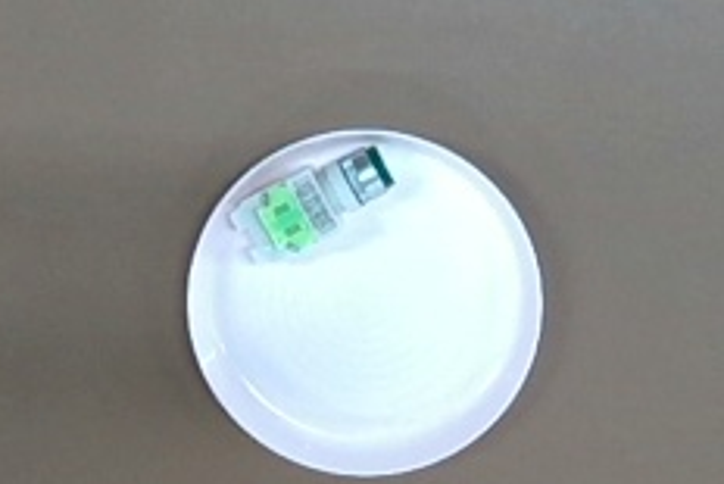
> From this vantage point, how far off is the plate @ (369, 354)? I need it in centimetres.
65.0
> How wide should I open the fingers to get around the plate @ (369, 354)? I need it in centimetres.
18.4
